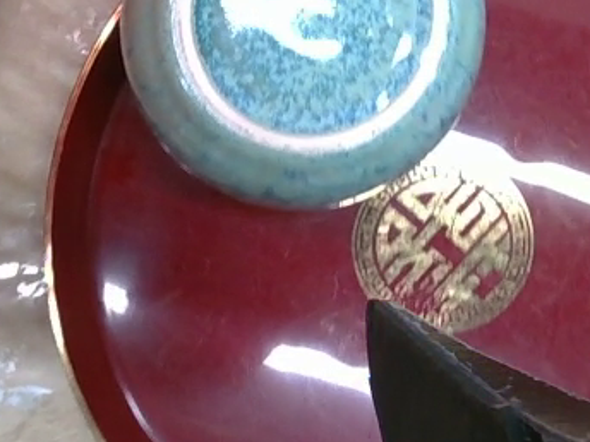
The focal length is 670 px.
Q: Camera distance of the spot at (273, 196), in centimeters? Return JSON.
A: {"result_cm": 19.1}
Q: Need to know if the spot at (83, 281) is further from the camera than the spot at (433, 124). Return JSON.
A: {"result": true}
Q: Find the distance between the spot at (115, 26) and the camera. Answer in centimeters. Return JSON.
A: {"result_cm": 23.3}
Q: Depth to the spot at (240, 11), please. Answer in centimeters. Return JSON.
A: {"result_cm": 17.2}
